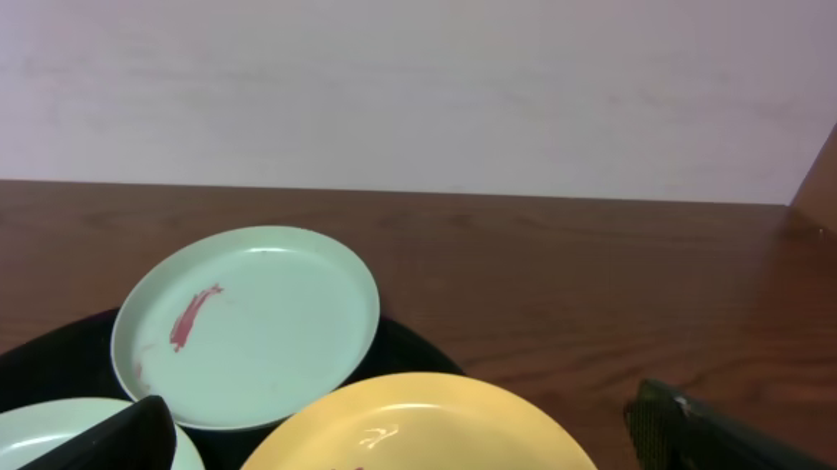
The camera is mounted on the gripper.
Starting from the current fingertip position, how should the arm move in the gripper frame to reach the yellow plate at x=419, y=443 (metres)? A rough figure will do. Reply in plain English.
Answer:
From the current fingertip position, the yellow plate is reached by moving 0.02 meters to the right, 0.13 meters down and 0.12 meters forward.
